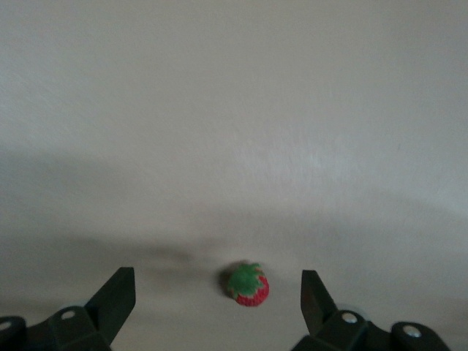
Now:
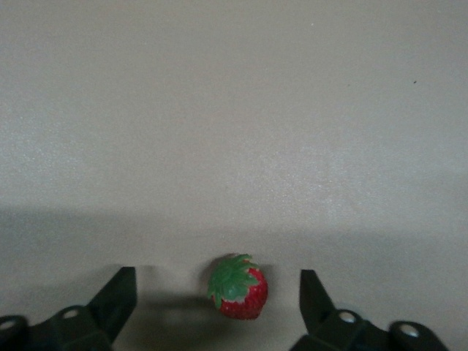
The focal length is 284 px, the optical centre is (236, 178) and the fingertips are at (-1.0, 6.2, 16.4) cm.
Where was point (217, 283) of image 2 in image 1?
[235, 283]
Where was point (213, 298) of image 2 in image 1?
[232, 292]
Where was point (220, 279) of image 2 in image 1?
[238, 280]
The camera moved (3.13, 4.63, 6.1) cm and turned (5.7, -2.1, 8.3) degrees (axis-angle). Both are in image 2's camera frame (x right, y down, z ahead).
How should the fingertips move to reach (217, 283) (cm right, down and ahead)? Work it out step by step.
Match in image 1: (235, 283)
Lens distortion: small
Without the rotation = (235, 283) rotated by (-5.7, 2.1, -8.3) degrees = (264, 315)
Disparity in x = 264 - 217 = 47 px
Pixels from centre = 264 - 236 = 28 px
Depth = (focal length * move right - pixels from centre * move ahead) / disparity = (284 * 3.13 - 28 * 6.1) / 47 = (888.92 - 170.8) / 47 = 718.12 / 47 = 15.3 cm
Right of the camera = (x - centre x) * depth / focal length = (217 - 236) * 15.3 / 284 = -1.0 cm
Down from the camera = (y - centre y) * depth / focal length = (283 - 178) * 15.3 / 284 = 5.7 cm
Offset = (right, down, depth) - fingertips = (-1.0, 5.7, 15.3) - (-1.0, 6.2, 16.4) = (0.0, -0.5, -1.1) cm
Between the fingers? yes
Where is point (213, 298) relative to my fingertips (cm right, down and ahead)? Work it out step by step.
Match in image 1: (232, 292)
Lens distortion: small
Without the rotation = (232, 292) rotated by (-5.7, 2.1, -8.3) degrees = (262, 325)
Disparity in x = 262 - 213 = 49 px
Pixels from centre = 262 - 236 = 26 px
Depth = (focal length * move right - pixels from centre * move ahead) / disparity = (284 * 3.13 - 26 * 6.1) / 49 = (888.92 - 158.6) / 49 = 730.32 / 49 = 14.9 cm
Right of the camera = (x - centre x) * depth / focal length = (213 - 236) * 14.9 / 284 = -1.2 cm
Down from the camera = (y - centre y) * depth / focal length = (298 - 178) * 14.9 / 284 = 6.3 cm
Offset = (right, down, depth) - fingertips = (-1.2, 6.3, 14.9) - (-1.0, 6.2, 16.4) = (-0.2, 0.1, -1.5) cm
Between the fingers? yes
